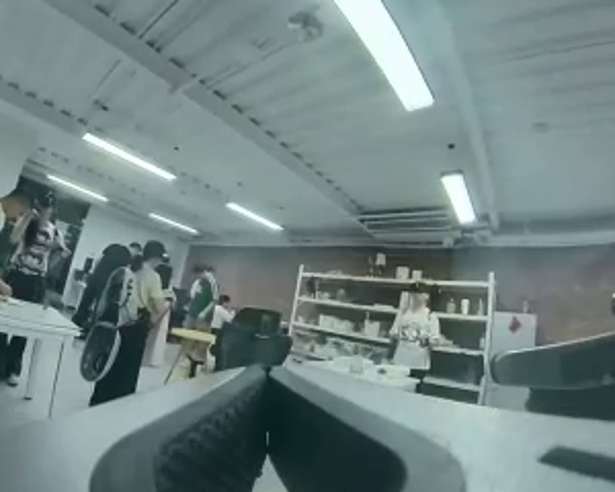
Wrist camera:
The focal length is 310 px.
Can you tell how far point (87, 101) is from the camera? 2.66 meters.
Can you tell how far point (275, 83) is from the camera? 2.29 meters.
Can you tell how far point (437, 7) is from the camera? 1.26 meters.
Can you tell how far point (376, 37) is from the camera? 1.36 meters.
